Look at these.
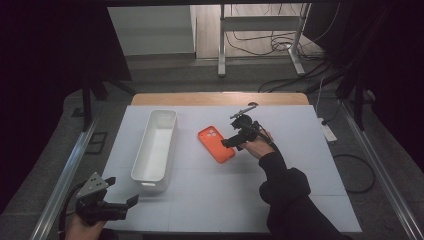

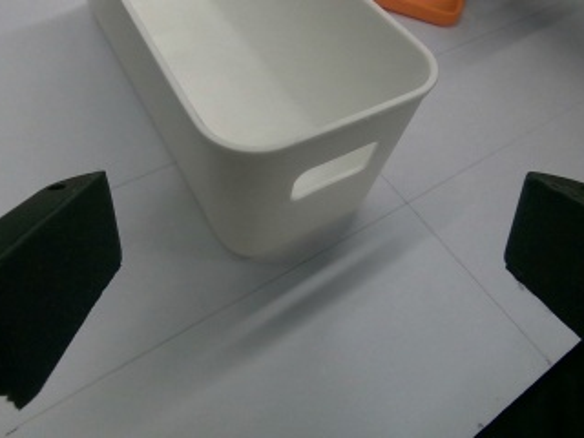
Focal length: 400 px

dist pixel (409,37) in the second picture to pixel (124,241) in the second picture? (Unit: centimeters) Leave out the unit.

16.5

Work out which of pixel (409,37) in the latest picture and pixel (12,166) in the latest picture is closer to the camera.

pixel (409,37) in the latest picture

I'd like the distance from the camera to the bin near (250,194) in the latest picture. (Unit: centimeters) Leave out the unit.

14.5

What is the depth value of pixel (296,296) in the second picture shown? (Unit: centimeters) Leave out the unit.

19.8

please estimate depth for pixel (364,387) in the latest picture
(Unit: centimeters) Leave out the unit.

17.8

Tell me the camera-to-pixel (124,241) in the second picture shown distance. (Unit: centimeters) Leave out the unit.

20.4

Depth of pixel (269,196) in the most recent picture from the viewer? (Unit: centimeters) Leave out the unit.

14.9

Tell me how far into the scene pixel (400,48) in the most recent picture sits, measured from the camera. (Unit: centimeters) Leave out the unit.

16.4

